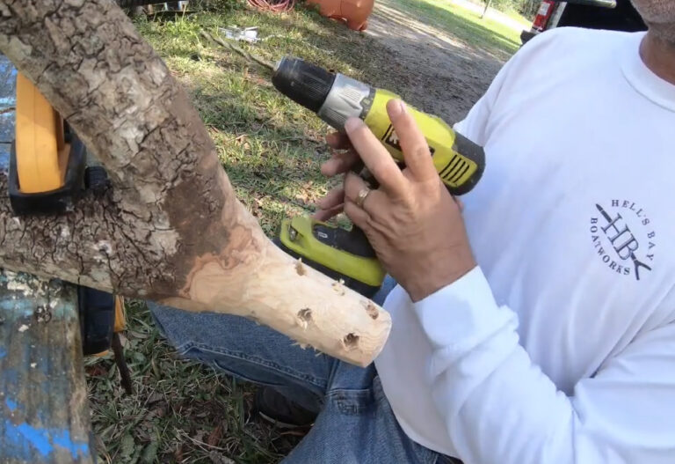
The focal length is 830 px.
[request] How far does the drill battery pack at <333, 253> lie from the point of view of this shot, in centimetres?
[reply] Approx. 79.2 centimetres.
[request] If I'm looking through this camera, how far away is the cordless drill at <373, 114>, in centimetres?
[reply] Approx. 75.9 centimetres.
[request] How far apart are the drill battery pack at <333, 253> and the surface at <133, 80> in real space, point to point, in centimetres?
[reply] Approx. 29.2 centimetres.
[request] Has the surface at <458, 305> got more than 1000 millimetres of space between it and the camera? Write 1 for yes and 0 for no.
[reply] 0
